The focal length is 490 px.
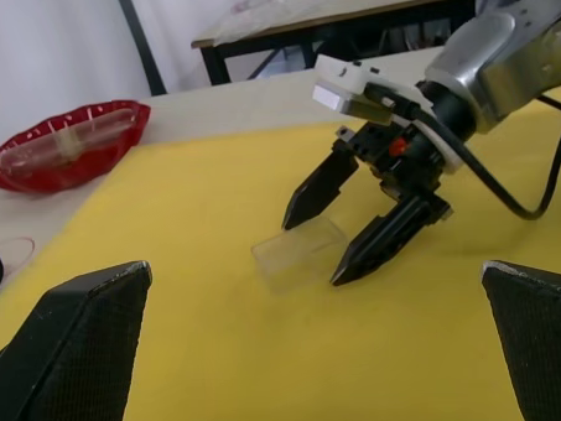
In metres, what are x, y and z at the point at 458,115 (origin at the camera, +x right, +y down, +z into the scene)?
(0.119, -0.063, 0.334)

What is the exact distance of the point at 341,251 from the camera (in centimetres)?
35.7

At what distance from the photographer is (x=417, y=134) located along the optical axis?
1.036 ft

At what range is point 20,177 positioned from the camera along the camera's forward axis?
0.622 m

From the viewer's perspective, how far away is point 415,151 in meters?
0.317

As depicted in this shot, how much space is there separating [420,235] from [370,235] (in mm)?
47

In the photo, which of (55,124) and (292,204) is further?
(55,124)

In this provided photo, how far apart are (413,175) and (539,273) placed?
239 millimetres

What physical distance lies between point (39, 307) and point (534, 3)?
350 millimetres

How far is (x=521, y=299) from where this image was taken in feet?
0.284

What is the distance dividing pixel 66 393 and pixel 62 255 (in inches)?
17.86

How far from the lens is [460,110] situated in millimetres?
334

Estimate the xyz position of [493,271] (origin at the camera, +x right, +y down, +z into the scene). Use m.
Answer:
(0.043, 0.012, 0.099)

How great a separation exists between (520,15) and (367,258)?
184 mm

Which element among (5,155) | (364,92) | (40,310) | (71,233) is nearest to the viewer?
(40,310)

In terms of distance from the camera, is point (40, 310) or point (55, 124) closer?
point (40, 310)

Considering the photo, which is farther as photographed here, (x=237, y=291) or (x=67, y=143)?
(x=67, y=143)

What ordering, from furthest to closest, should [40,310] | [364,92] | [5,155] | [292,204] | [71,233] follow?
[5,155] > [71,233] > [292,204] > [364,92] > [40,310]

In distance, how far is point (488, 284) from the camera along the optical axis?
0.330ft

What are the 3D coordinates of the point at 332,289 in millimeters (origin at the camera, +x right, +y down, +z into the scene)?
(35, 53, 331)

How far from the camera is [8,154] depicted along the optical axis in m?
0.671

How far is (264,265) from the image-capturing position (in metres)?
0.369
